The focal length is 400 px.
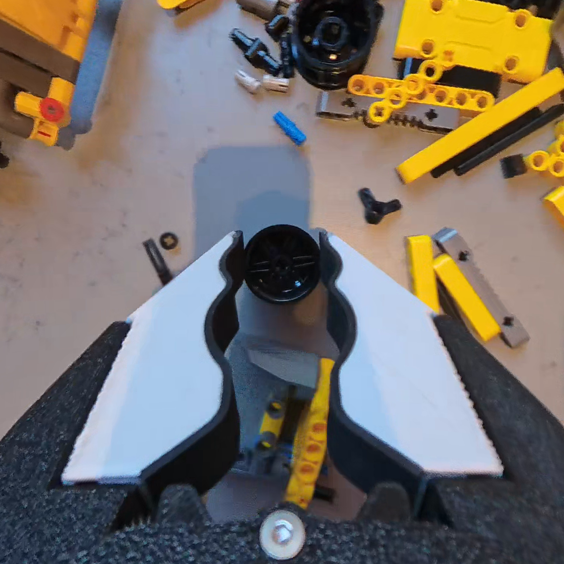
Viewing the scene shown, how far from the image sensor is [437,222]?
6.52 inches

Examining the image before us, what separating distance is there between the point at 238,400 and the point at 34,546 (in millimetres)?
124

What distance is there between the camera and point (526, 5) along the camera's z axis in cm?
15.2

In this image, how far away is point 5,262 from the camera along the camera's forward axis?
175 mm

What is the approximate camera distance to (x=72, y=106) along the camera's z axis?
167mm

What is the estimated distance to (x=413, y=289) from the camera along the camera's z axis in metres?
0.164

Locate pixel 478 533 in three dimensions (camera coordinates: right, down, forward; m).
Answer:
(0.027, 0.035, 0.056)

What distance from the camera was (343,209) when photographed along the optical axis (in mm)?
167

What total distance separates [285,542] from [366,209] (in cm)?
13.3

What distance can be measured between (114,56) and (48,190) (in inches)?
2.46

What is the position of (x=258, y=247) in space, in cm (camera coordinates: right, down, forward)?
(-0.9, -1.3, 15.1)

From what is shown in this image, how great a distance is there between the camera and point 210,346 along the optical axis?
8.7 cm

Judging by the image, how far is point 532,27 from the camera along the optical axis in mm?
149

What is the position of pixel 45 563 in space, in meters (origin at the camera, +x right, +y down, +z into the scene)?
(-0.031, 0.036, 0.053)

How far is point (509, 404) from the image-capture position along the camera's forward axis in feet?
0.243
